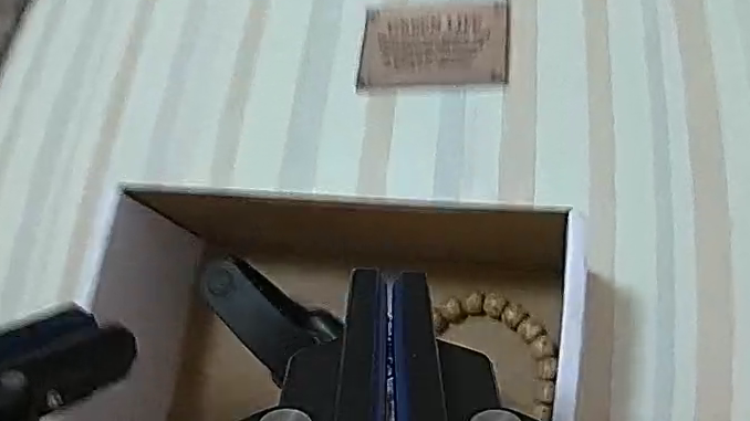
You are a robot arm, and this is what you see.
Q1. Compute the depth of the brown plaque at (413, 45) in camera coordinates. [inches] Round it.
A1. Approximately 13in.

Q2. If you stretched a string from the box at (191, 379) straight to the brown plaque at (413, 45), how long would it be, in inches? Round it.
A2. Roughly 7in.

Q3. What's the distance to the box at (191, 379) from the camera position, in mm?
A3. Maybe 284mm.

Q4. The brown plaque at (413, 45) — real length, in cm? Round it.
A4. around 7cm

